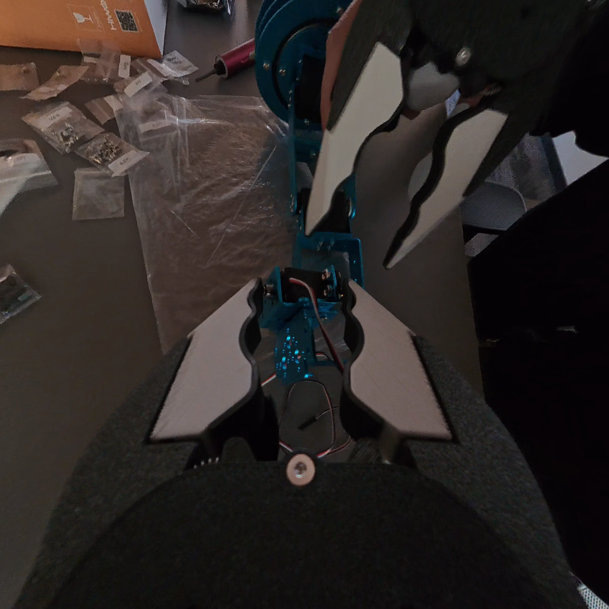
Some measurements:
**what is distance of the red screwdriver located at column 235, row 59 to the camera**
0.30 m

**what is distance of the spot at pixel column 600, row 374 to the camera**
0.20 m

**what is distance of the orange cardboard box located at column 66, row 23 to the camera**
0.26 m

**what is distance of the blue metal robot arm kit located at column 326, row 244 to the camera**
0.22 m

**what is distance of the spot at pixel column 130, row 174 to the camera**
0.24 m

